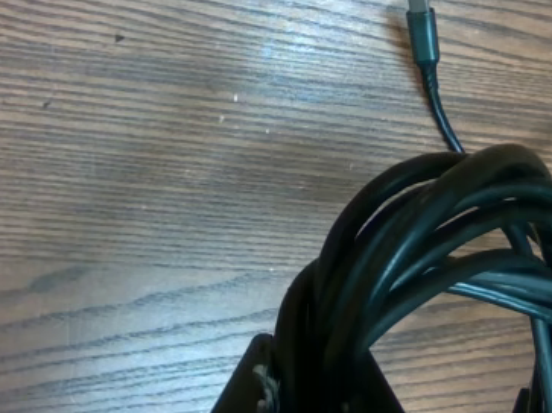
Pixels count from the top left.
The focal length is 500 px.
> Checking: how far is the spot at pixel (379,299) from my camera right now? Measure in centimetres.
I'd say 8.2 cm.
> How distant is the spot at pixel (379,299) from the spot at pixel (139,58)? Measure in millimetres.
Looks like 161 mm.
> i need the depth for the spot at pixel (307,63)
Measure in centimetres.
Close to 21.1 cm.
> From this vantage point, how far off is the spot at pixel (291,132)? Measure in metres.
Its depth is about 0.219 m.
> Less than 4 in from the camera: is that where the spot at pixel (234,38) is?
No
